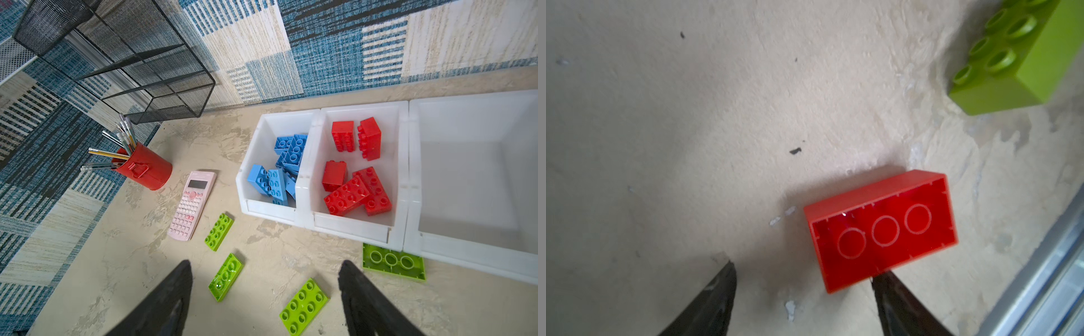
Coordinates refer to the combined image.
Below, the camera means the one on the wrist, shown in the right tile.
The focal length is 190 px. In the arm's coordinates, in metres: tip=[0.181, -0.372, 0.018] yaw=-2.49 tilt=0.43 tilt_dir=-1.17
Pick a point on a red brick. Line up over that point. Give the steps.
Red brick: at (881, 229)
Going straight down, the gripper lands at: (801, 261)
Error right in the image ≈ 0.036 m
Error up in the image ≈ 0.022 m
Image right, in the arm's axes = (cos(yaw), sin(yaw)) = (cos(-2.49), sin(-2.49)) = (-0.795, -0.606)
Image up, in the arm's axes = (-sin(yaw), cos(yaw)) = (0.606, -0.795)
Move = error right * image right + error up * image up = 0.036 * (-0.795, -0.606) + 0.022 * (0.606, -0.795) = (-0.015, -0.039) m
Target = tip + move = (0.181, -0.372) + (-0.015, -0.039) = (0.166, -0.411) m
Distance to move = sqrt((-0.015)^2 + (-0.039)^2) = 0.042 m
Already lined up (within 0.02 m)? 0.042 >= 0.02, so no
